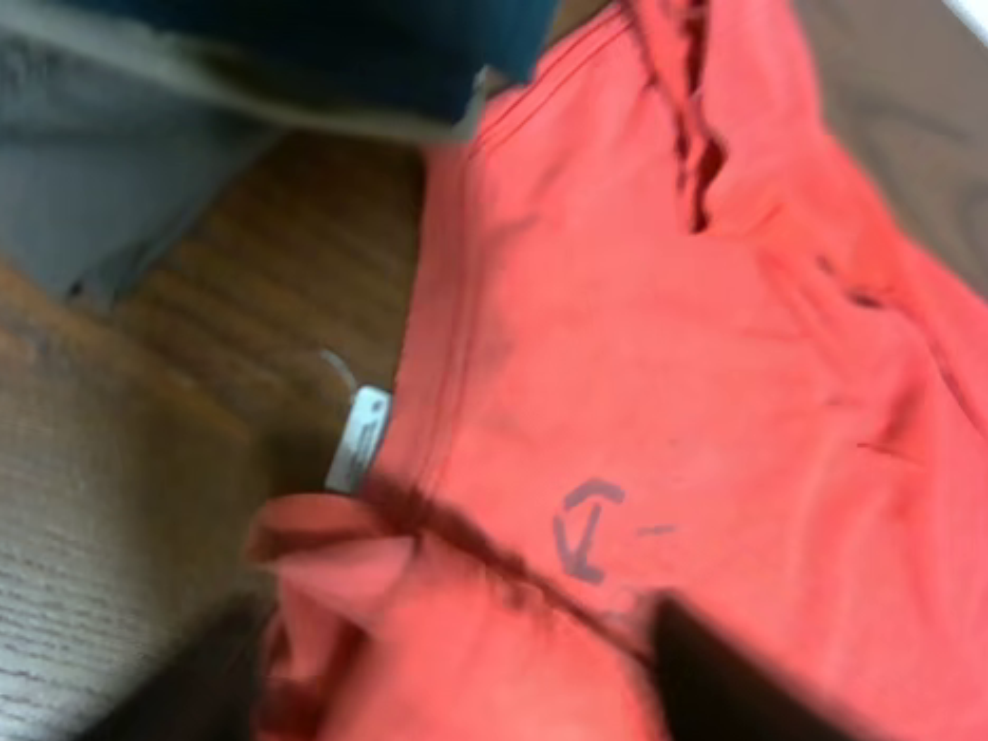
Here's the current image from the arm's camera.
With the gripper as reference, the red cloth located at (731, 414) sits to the right.
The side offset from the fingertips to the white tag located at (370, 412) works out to 26 millimeters left.
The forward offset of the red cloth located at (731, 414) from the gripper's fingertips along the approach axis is 161 millimeters.
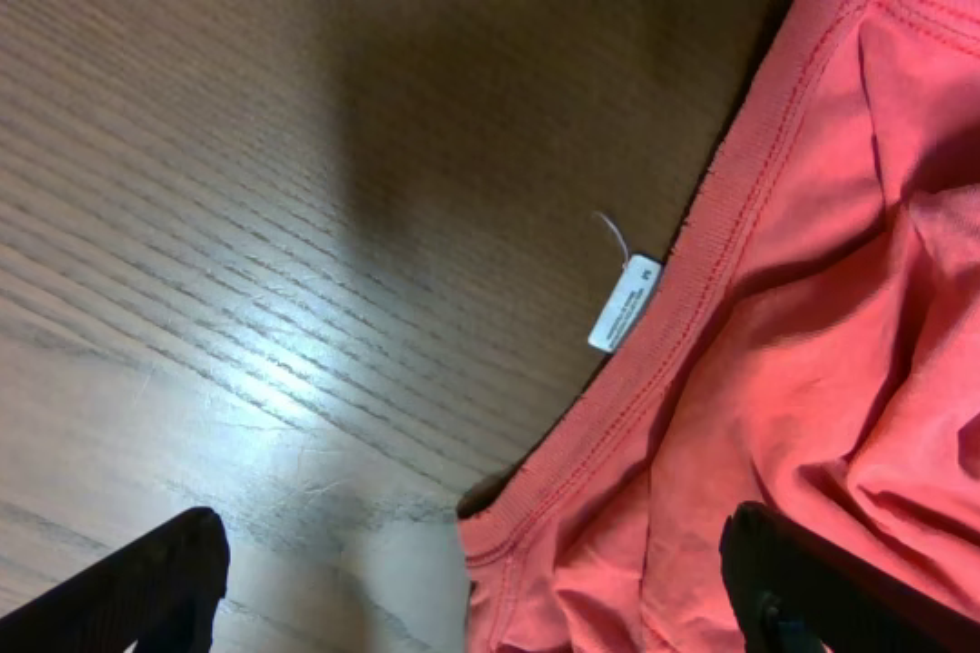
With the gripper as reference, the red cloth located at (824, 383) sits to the right.
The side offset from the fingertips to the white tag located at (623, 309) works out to 47 millimeters right.
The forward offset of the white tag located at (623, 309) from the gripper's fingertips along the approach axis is 100 millimeters.
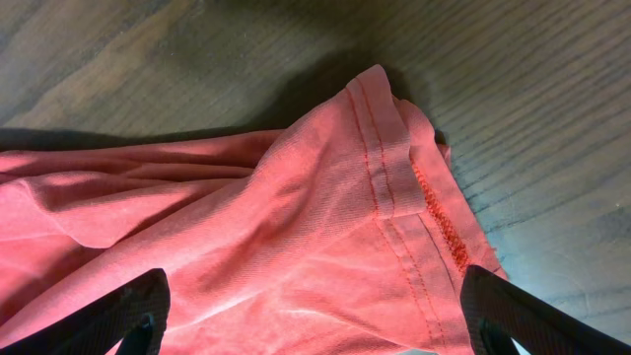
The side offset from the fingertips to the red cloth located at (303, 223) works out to 4 millimeters left.
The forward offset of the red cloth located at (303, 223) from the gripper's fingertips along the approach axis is 42 millimeters.
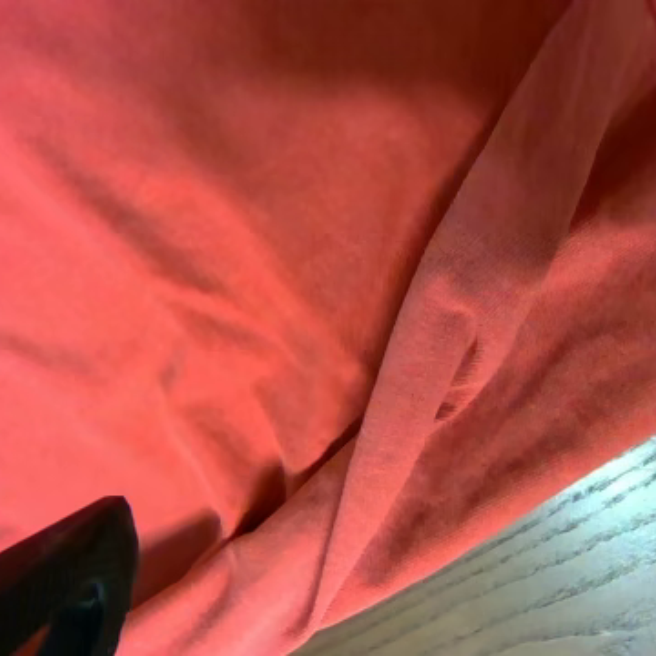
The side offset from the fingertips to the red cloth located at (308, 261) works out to 30 millimeters left.
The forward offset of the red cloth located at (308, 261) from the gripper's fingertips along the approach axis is 79 millimeters.
